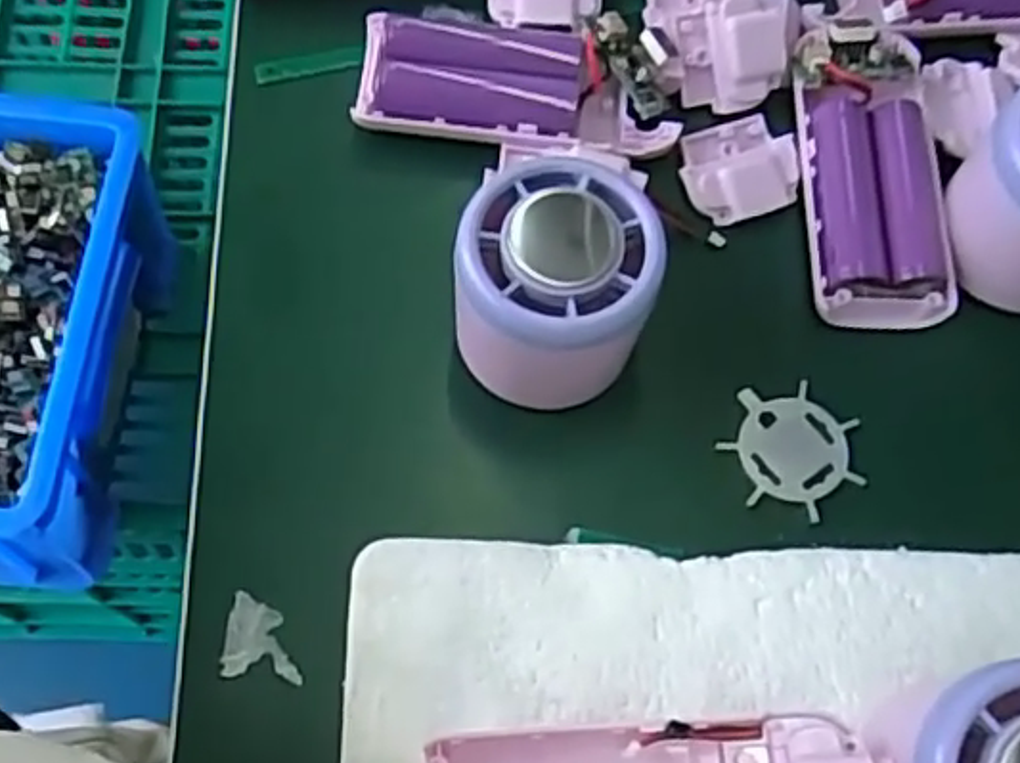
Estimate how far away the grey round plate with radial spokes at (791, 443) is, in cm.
32.0
